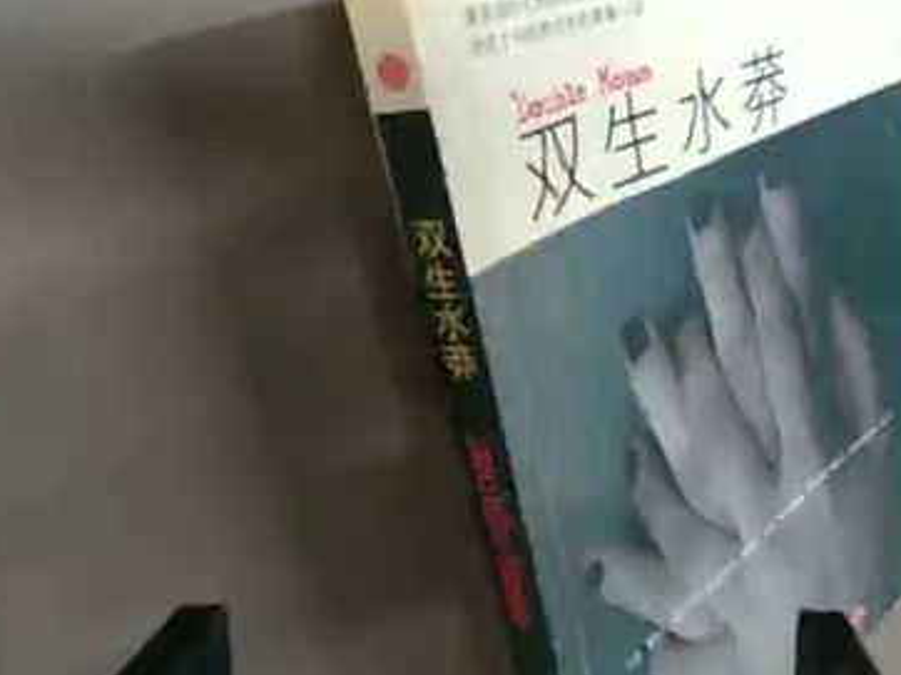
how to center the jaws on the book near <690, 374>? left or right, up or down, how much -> 33 millimeters right, then 30 millimeters up
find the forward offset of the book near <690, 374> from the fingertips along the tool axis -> 57 millimeters
